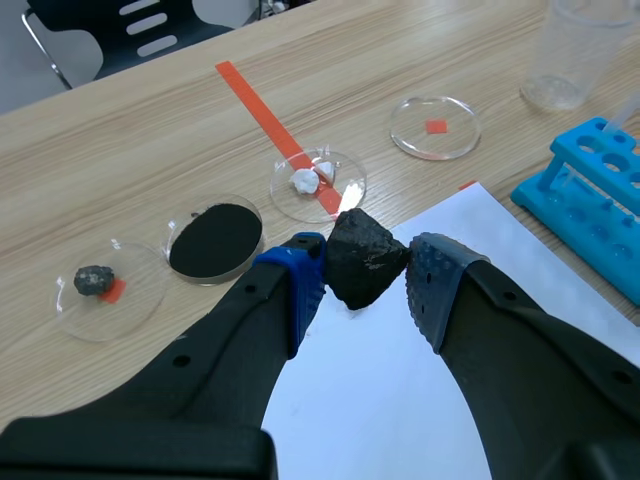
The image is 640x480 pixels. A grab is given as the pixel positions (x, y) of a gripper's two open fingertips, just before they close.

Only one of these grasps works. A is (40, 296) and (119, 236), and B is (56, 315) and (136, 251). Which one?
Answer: B

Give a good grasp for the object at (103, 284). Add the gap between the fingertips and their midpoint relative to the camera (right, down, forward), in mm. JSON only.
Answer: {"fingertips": [[96, 264], [102, 306]], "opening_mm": 43, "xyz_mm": [-185, 31, 322]}

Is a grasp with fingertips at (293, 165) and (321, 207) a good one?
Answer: Yes

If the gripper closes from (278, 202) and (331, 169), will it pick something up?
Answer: No

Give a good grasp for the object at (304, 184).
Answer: [[283, 169], [329, 203]]

